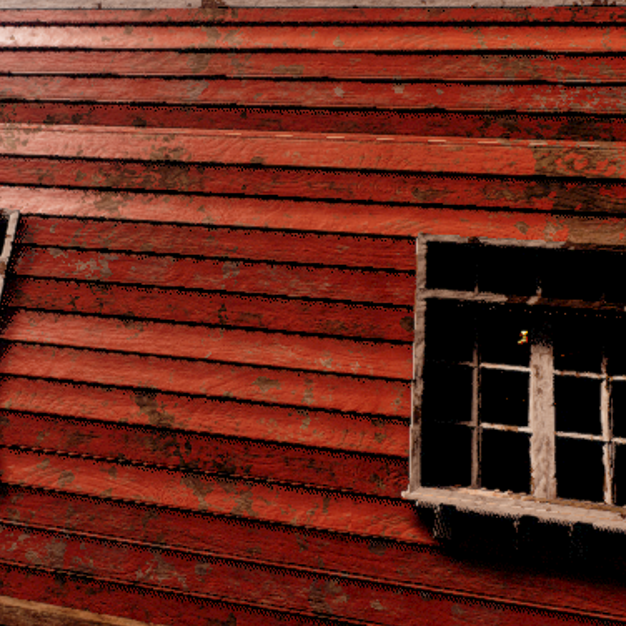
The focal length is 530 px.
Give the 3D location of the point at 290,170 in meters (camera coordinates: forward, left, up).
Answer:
(3.42, 0.16, 0.93)

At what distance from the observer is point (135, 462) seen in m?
3.05

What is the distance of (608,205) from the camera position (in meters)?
3.39

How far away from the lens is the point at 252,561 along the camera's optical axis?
9.77 ft

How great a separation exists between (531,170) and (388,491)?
6.82ft

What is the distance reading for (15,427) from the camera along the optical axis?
3074 mm

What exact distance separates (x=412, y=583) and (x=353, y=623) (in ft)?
1.21

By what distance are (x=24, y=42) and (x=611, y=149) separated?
4010mm

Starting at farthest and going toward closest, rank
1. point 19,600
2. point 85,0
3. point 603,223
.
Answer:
1. point 85,0
2. point 603,223
3. point 19,600

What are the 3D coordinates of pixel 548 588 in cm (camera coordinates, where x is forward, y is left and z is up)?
(301, -116, -139)

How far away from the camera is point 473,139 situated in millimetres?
3477

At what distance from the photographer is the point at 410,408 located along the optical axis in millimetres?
3154

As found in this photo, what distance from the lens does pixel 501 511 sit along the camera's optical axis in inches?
119

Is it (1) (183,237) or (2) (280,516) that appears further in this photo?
(1) (183,237)

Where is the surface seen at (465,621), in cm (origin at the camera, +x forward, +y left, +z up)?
(297, -74, -157)

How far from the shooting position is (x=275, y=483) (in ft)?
10.1

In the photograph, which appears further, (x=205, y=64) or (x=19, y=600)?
(x=205, y=64)

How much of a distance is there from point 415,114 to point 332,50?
0.72 meters

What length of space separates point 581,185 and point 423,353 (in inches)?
55.4

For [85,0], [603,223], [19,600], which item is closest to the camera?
[19,600]

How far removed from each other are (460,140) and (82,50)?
8.86ft

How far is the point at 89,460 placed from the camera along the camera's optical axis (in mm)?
3062

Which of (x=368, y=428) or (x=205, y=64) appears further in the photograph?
(x=205, y=64)
